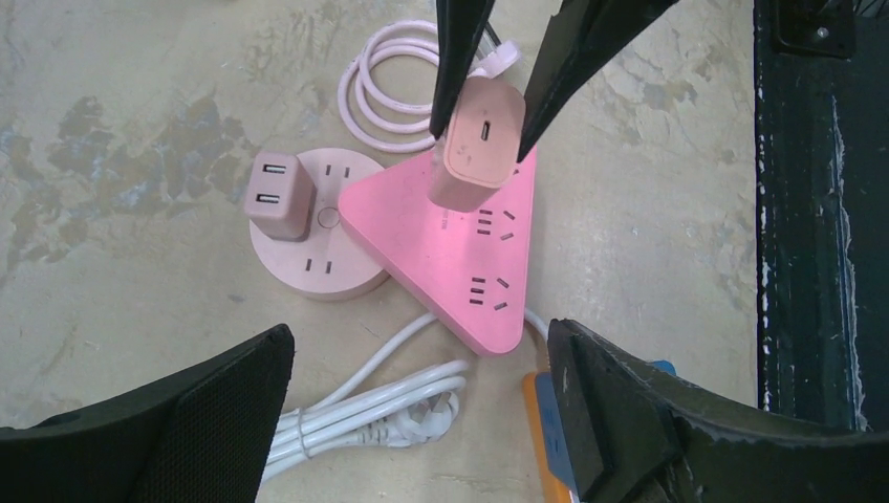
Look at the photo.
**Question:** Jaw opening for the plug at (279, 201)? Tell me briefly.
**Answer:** I'd estimate 0.039 m.

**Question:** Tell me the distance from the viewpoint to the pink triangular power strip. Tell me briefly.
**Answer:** About 0.260 m from the camera.

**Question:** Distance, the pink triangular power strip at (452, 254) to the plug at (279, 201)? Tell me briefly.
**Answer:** My estimate is 0.100 m.

